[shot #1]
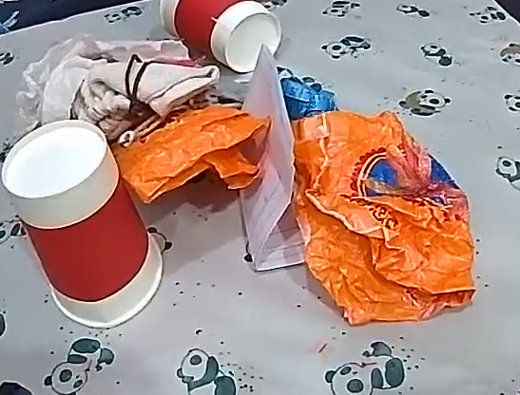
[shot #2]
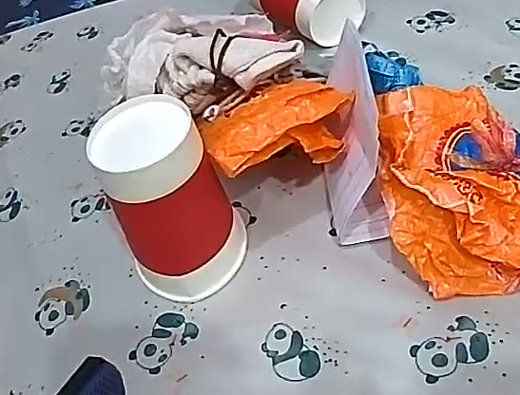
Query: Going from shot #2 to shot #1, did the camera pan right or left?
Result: right
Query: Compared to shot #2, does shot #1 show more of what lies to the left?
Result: no
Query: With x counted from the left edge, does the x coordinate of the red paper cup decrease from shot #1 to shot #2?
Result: no
